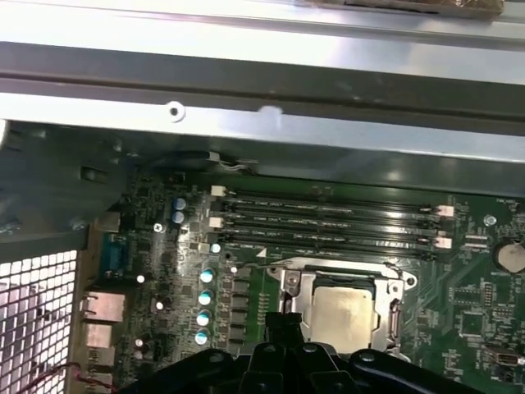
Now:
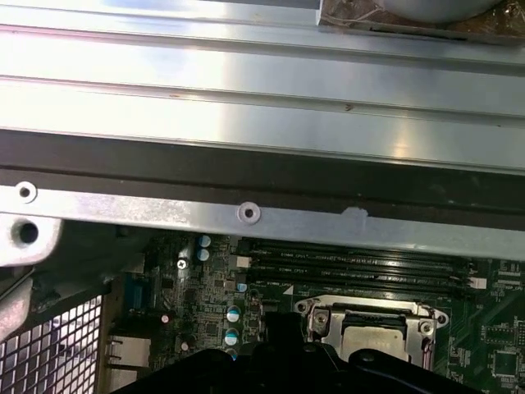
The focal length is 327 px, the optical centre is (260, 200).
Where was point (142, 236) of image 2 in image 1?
[111, 188]
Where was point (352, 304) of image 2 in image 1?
[323, 266]
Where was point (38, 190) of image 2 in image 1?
out of view
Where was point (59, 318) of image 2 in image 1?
[29, 261]
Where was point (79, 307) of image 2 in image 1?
[52, 256]
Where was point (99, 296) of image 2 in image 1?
[74, 251]
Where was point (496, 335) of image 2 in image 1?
[463, 296]
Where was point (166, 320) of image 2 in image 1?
[141, 280]
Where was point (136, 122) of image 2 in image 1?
hidden
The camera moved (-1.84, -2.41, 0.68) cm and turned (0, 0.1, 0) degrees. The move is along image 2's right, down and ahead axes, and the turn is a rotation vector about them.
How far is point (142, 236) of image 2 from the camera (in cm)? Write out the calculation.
Same point in image 1: (111, 188)
Lens distortion: small
Without the rotation = (111, 188) rotated by (0, -0.1, 0) degrees = (110, 188)
Shift in y = 188 - 236 = -48 px
Pixels from centre = 188 - 200 = -12 px
Depth = (focal length · move down - pixels from centre · move ahead) / shift = (327 · (-2.41) - (-12) · 0.68) / (-48) = (-788.07 - (-8.16)) / (-48) = -779.91 / (-48) = 16.2 cm
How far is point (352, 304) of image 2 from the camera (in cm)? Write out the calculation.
Same point in image 1: (323, 266)
Lens distortion: small
Without the rotation = (323, 266) rotated by (0, -0.1, 0) degrees = (322, 266)
Shift in y = 266 - 304 = -38 px
Pixels from centre = 266 - 200 = 66 px
Depth = (focal length · move down - pixels from centre · move ahead) / shift = (327 · (-2.41) - 66 · 0.68) / (-38) = (-788.07 - 44.88) / (-38) = -832.95 / (-38) = 21.9 cm
